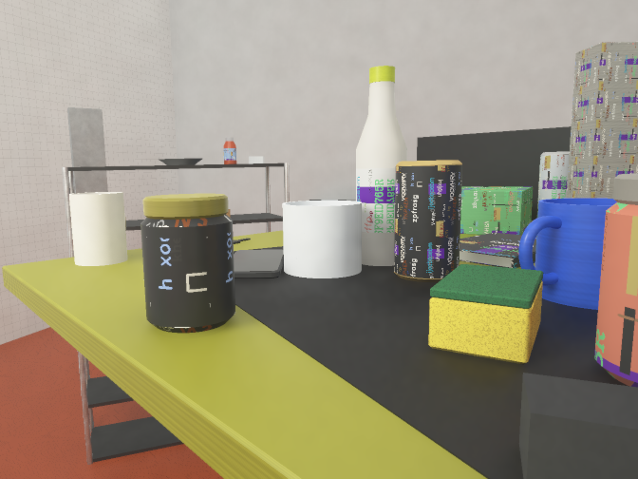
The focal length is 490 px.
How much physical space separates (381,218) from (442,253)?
10.2 cm

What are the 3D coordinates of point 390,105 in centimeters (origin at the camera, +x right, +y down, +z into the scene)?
(8.2, -15.6, 57.4)

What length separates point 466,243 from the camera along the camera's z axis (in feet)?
2.184

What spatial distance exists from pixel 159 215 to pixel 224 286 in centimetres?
7.1

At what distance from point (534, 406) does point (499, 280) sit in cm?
16.4

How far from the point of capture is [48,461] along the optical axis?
1.645m

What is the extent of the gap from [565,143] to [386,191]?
58.3cm

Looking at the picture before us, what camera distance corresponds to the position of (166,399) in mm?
268

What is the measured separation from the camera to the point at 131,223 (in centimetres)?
168.4

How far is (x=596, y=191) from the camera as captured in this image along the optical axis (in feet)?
2.369

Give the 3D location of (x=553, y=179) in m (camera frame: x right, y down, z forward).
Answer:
(0.368, -0.095, 0.803)

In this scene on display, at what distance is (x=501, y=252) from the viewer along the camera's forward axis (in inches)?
23.64

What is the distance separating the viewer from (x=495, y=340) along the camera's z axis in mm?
303

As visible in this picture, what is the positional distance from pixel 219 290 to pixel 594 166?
0.600 m

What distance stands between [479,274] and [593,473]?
193 mm

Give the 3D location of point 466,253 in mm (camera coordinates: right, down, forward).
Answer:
(179, 17, 613)

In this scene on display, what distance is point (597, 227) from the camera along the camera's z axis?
40.3 cm

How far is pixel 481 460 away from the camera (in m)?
0.203
